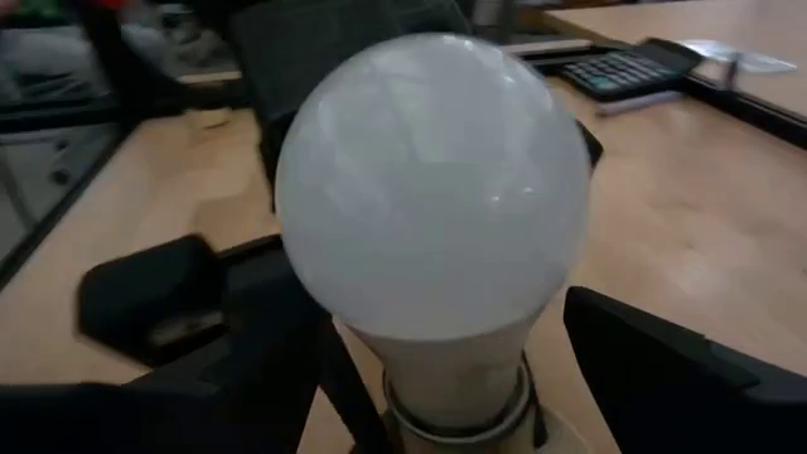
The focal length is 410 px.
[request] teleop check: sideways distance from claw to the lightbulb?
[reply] Left: 7 millimeters.
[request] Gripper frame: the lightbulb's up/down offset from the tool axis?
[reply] Up: 43 millimeters.
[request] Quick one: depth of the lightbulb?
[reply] About 59 millimeters.
